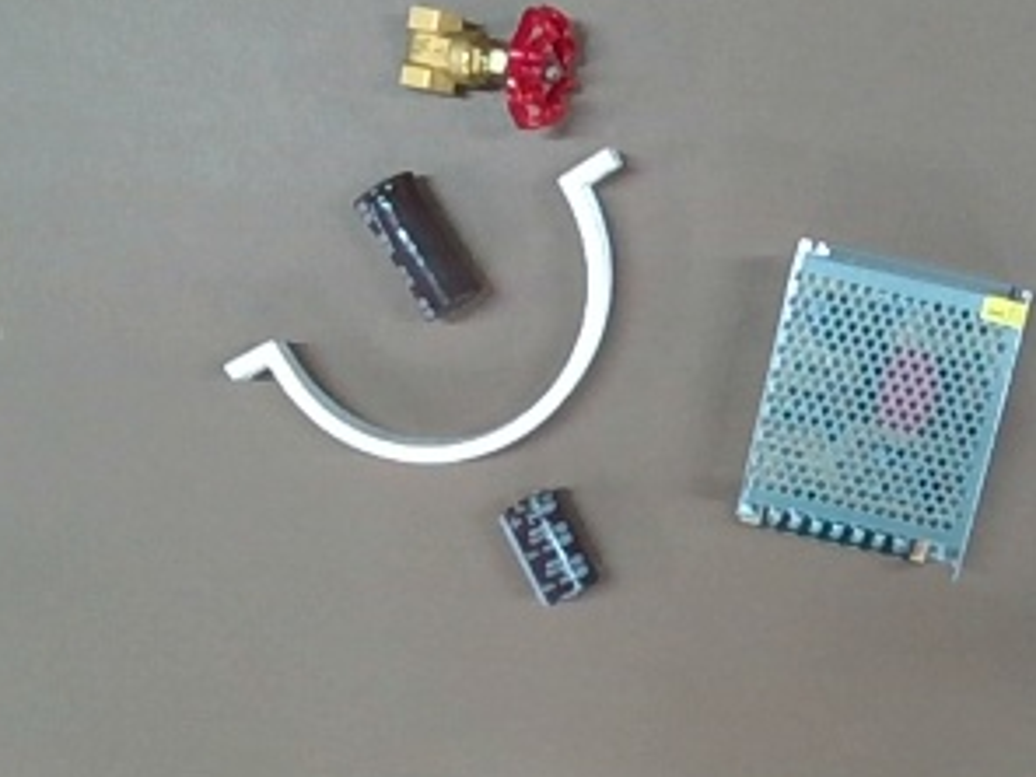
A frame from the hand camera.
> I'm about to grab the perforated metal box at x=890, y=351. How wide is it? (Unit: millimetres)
100 millimetres
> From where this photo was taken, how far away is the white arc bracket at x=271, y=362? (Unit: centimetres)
60.2 centimetres
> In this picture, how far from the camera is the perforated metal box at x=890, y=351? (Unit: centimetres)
57.4 centimetres
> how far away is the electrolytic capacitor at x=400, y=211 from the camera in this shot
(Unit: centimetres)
58.7 centimetres
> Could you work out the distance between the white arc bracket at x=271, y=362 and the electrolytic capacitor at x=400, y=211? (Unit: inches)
3.5 inches
